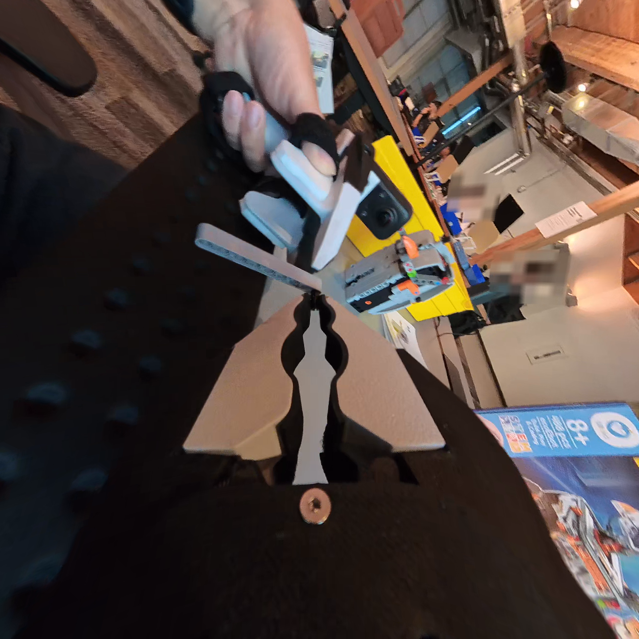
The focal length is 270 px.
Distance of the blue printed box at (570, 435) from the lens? About 0.355 m.
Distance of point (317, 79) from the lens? About 1.225 m.
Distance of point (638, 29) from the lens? About 3.483 m.
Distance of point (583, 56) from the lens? About 4.070 m.
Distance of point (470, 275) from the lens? About 2.121 m.
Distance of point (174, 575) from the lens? About 0.042 m.
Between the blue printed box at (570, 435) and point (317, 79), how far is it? About 1.561 m.
